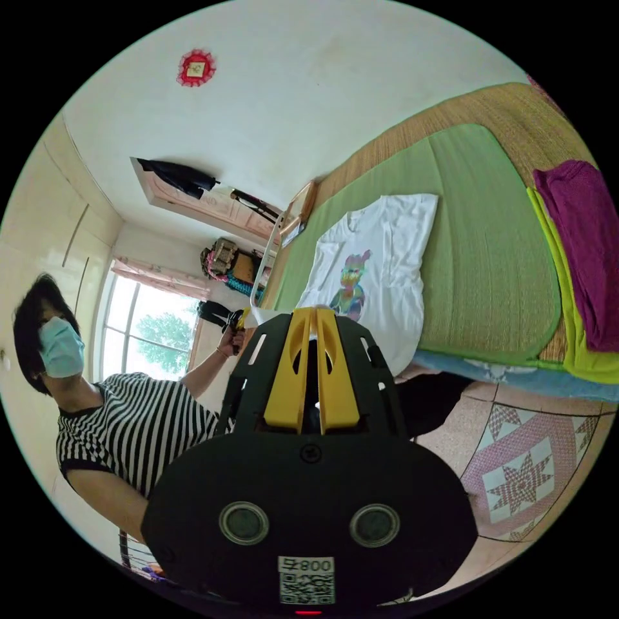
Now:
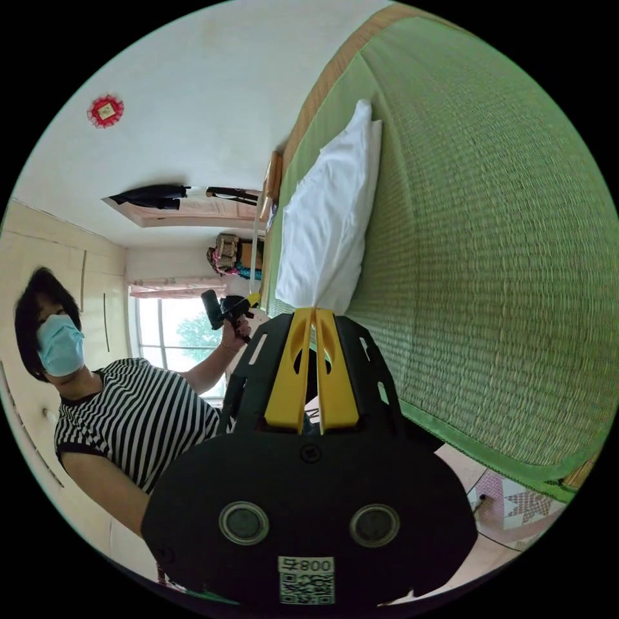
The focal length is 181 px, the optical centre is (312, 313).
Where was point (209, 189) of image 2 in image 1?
[234, 192]
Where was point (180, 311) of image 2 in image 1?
[156, 302]
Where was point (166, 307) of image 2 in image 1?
[142, 294]
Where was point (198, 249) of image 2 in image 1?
[194, 245]
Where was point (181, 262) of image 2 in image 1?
[172, 253]
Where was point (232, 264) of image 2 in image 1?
[224, 270]
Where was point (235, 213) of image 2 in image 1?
[244, 223]
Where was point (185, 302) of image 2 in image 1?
[163, 295]
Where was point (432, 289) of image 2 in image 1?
[466, 297]
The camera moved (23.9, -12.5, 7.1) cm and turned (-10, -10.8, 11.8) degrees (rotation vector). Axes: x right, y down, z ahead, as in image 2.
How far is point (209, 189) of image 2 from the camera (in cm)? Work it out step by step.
Match in image 1: (234, 192)
Lens distortion: too large to triangulate
Depth by eye ≈ 136.4 cm
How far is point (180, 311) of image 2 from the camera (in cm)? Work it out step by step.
Match in image 1: (156, 302)
Lens distortion: too large to triangulate
Depth by eye ≈ 347.9 cm
